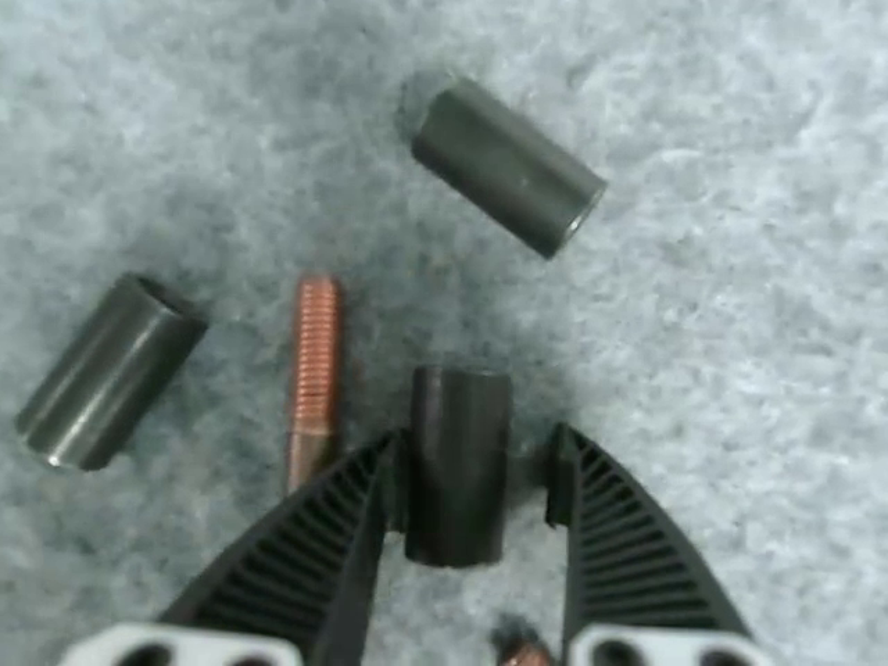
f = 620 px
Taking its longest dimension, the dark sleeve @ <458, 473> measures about 3.4cm.
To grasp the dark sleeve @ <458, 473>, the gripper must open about 1.7cm.
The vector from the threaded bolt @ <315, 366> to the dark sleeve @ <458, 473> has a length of 3.4cm.
